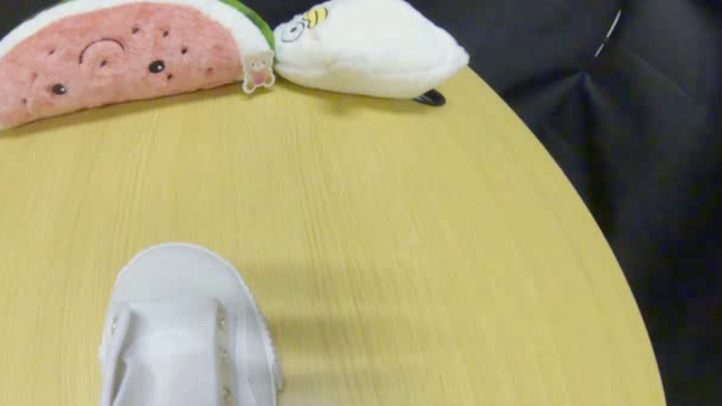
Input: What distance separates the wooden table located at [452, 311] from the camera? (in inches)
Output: 9.1 in, roughly.
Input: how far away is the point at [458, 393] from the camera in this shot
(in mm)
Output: That's 190 mm.
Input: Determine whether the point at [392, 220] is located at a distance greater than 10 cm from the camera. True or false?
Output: true
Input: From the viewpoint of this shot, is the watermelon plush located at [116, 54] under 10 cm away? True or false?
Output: false
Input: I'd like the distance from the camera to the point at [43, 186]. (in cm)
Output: Estimated at 23.5 cm.
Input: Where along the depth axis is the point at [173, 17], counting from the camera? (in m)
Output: The camera is 0.276 m from the point at [173, 17].
